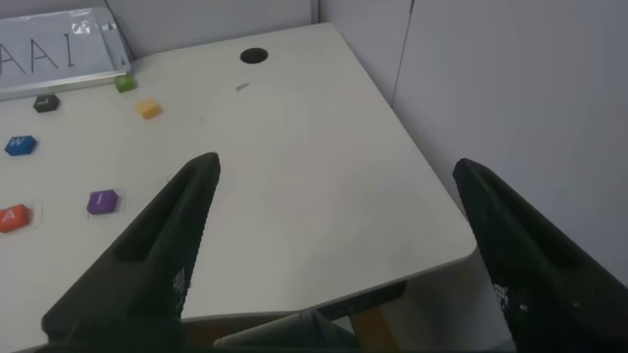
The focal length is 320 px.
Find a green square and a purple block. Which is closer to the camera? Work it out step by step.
Green square: at (125, 81), depth: about 59.6 cm
Purple block: at (103, 199), depth: about 44.5 cm
Depths: 44.5 < 59.6
Answer: purple block
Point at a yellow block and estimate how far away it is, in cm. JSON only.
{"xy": [147, 107], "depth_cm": 55.2}
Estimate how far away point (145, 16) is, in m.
0.626
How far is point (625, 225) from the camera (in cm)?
27.3
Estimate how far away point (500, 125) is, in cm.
36.8
